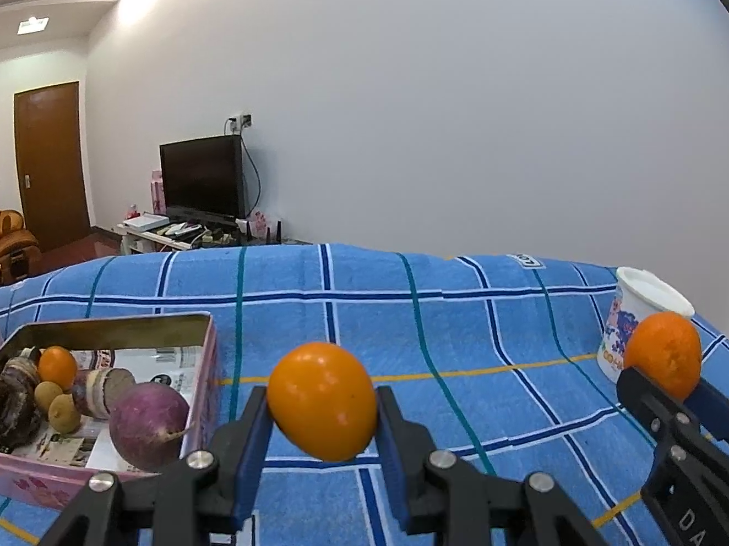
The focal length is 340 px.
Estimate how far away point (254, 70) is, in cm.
139.5
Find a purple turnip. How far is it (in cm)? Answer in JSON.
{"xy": [146, 433], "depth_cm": 14.8}
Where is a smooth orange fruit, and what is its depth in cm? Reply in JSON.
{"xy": [321, 400], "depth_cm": 9.8}
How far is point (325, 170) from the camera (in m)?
1.42
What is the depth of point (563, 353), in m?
0.28
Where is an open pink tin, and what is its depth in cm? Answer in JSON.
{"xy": [56, 476], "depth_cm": 11.5}
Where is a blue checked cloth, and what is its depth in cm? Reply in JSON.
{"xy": [440, 330], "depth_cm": 28.7}
